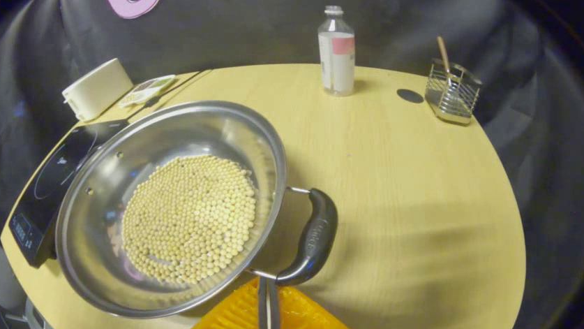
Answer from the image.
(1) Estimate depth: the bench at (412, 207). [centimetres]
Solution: The camera is 22.3 centimetres from the bench at (412, 207).
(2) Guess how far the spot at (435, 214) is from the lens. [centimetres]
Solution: That's 21.3 centimetres.
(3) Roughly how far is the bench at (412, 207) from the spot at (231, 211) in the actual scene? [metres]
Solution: Straight line: 0.198 metres.
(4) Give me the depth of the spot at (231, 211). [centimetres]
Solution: Approximately 22.0 centimetres.
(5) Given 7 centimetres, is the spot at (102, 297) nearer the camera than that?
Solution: no
